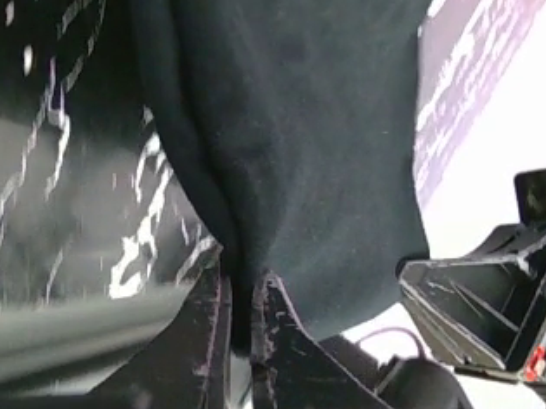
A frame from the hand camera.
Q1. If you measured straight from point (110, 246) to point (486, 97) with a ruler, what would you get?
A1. 610 millimeters

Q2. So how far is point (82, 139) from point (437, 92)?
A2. 410 millimeters

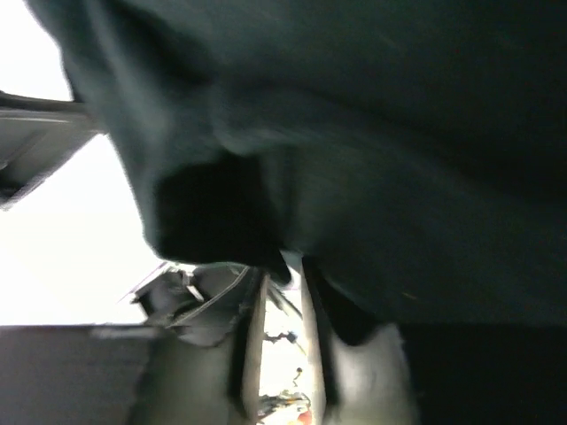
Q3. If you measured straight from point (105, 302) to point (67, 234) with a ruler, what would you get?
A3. 232 millimeters

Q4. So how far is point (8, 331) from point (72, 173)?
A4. 671 millimeters

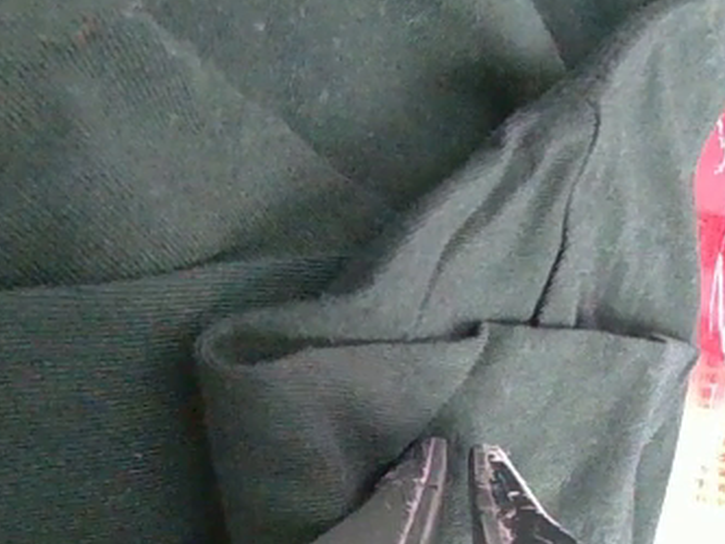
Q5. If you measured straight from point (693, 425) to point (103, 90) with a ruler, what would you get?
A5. 205 millimeters

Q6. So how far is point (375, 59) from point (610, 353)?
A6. 82 millimeters

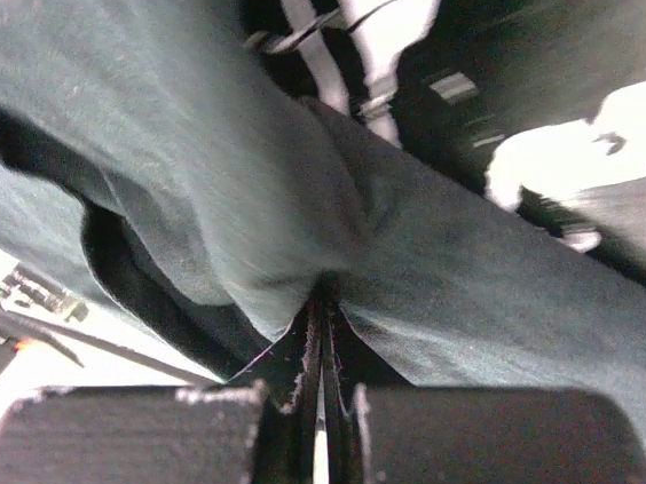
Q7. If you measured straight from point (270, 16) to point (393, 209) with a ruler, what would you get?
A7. 47 millimeters

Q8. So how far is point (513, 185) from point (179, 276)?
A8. 113 millimeters

